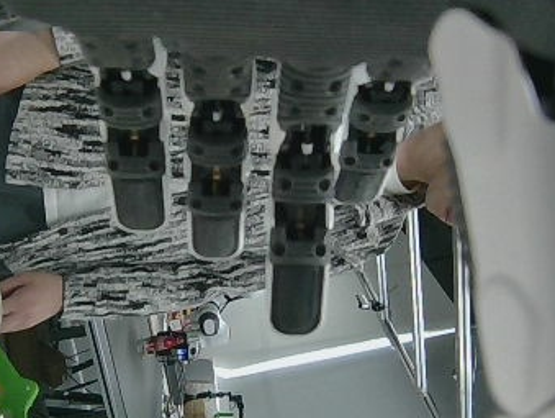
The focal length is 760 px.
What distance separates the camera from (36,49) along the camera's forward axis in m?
1.265

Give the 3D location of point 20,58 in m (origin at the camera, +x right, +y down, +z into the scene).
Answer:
(-0.430, -0.252, 1.251)

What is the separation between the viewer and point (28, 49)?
4.130ft

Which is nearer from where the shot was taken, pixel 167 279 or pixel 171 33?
pixel 171 33

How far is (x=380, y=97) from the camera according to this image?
0.191m

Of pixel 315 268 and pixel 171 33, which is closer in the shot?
pixel 171 33

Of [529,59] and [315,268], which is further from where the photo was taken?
[315,268]

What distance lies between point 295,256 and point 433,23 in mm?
126

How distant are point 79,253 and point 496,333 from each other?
1237 mm

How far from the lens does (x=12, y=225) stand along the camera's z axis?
1316mm

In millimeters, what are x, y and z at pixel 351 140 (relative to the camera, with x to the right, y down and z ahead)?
(20, -18, 208)

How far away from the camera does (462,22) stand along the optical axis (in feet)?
0.245

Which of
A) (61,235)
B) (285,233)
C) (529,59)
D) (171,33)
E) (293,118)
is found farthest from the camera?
(61,235)

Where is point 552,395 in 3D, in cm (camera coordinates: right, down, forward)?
(2.8, 1.9, 7.9)

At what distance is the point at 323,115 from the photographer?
0.175 metres

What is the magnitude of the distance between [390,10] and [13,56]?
1265 millimetres

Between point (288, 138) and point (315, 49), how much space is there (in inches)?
3.82

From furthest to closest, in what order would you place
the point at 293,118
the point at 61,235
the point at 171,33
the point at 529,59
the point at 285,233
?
the point at 61,235 > the point at 285,233 > the point at 293,118 > the point at 171,33 > the point at 529,59

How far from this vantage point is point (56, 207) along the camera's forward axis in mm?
1315

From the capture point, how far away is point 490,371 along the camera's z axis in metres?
0.085

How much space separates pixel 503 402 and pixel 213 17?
0.054 meters

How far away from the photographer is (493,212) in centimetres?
7.8

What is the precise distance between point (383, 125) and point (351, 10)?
115 millimetres
